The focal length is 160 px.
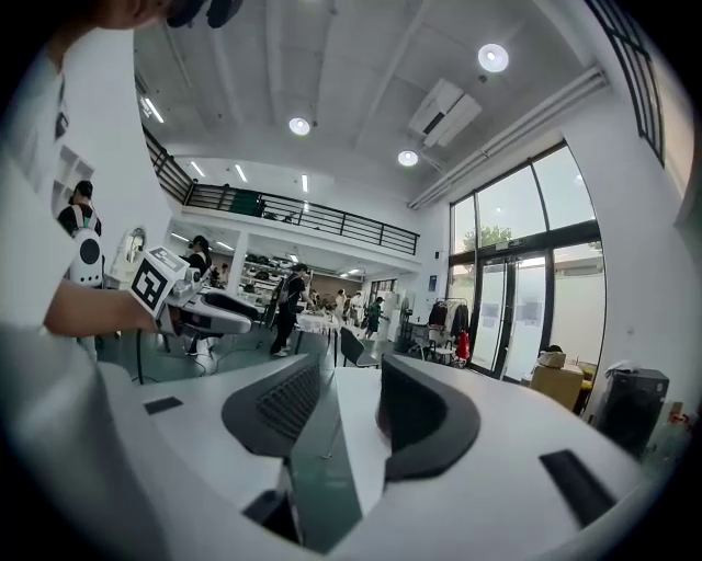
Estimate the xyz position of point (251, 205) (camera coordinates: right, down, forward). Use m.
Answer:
(-3.001, -2.051, 4.291)

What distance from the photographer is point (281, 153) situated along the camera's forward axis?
449.5cm

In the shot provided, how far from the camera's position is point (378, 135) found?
4.072 metres

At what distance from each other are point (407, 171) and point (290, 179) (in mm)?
4611

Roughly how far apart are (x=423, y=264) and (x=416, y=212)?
2066 millimetres

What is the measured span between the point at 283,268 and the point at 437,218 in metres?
4.835

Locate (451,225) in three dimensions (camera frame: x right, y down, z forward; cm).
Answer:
(293.5, -146.3, 441.1)

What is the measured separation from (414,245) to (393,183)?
91.72 inches

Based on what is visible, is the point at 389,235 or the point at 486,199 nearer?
the point at 486,199

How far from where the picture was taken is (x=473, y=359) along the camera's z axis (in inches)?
116.37

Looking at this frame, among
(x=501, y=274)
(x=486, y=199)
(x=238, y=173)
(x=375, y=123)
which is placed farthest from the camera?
(x=238, y=173)

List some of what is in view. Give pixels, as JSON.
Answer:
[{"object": "table", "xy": [358, 437]}]

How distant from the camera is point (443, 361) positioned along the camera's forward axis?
3.165 metres

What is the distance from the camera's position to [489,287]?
2983mm

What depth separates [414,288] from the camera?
5.310 metres

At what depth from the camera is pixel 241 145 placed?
13.515 feet

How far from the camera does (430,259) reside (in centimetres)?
477.3

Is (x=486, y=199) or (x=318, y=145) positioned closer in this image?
(x=486, y=199)
